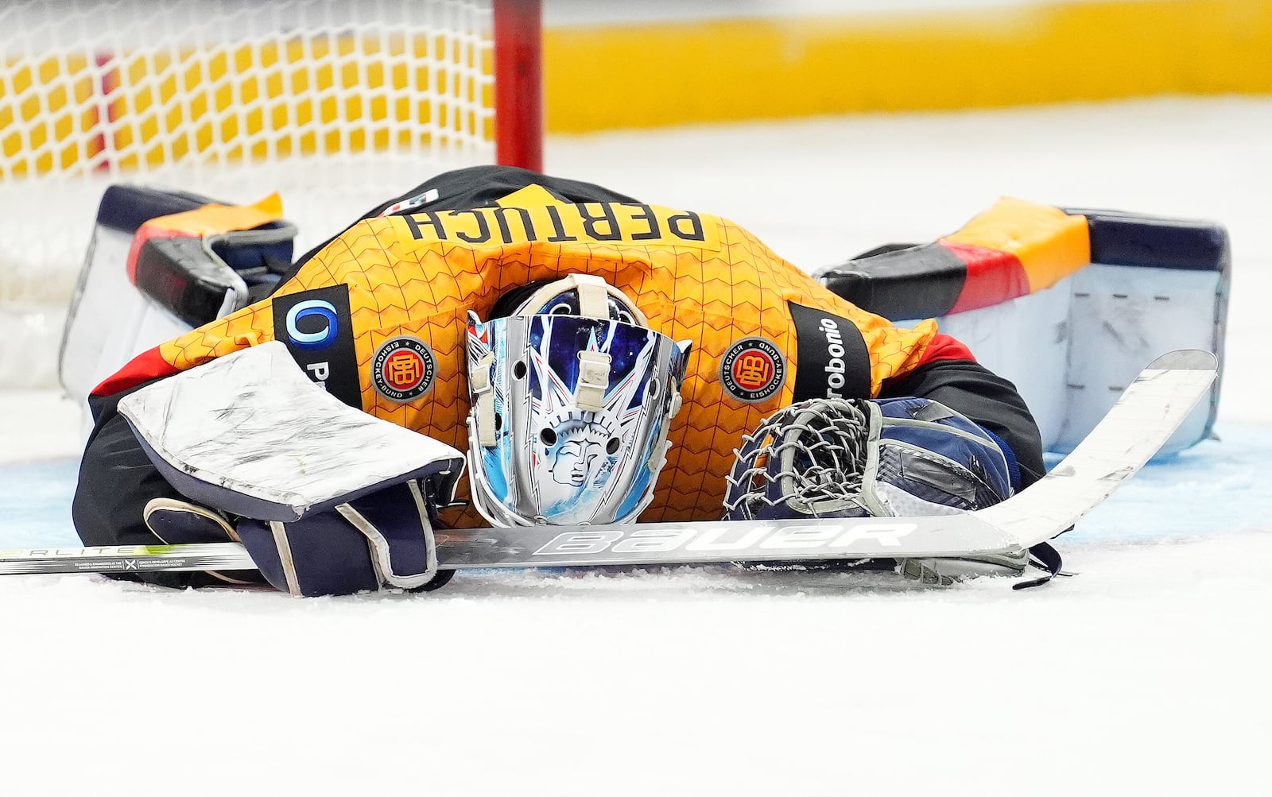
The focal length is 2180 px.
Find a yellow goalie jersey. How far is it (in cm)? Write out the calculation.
Location: (536, 235)
Edge pixels: (116, 375), (962, 350)
Span in the image = sqrt((962 - 116)^2 + (375 - 350)^2) = 846 px
Actual span: about 103.0 cm
Depth = focal length * actual span / span in the image = 2180 * 103.0 / 846 = 265.4 cm
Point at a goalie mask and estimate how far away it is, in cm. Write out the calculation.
Location: (569, 406)
Edge pixels: (540, 523), (599, 279)
Span in the image = sqrt((599 - 540)^2 + (523 - 279)^2) = 251 px
Actual span: about 28.3 cm
Depth = focal length * actual span / span in the image = 2180 * 28.3 / 251 = 245.8 cm
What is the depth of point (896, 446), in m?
2.46
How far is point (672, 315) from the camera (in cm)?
265.0
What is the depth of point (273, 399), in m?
2.44
